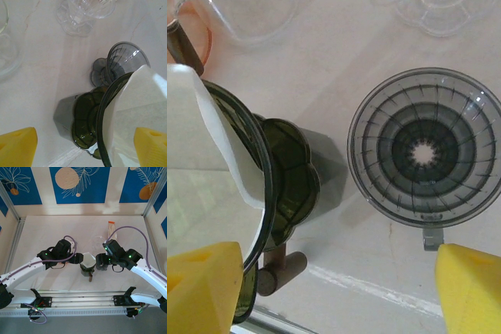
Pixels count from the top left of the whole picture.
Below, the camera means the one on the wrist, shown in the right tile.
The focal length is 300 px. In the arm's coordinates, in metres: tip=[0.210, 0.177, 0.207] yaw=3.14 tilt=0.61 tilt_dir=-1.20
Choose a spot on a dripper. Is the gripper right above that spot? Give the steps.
Dripper: pixel (289, 179)
Where the gripper would land: (379, 215)
Error right in the image ≈ -0.058 m
Error up in the image ≈ 0.024 m
Image right, in the arm's axes = (cos(yaw), sin(yaw)) = (cos(3.14), sin(3.14)) = (-1.000, 0.002)
Image up, in the arm's axes = (-sin(yaw), cos(yaw)) = (-0.002, -1.000)
Move = error right × image right + error up × image up = -0.058 × (-1.000, 0.002) + 0.024 × (-0.002, -1.000) = (0.058, -0.024) m
Goal = tip + move = (0.210, 0.177) + (0.058, -0.024) = (0.268, 0.153) m
Distance to move = √(0.058² + (-0.024)²) = 0.063 m
Lined up (within 0.02 m)? 0.063 ≥ 0.02, so no
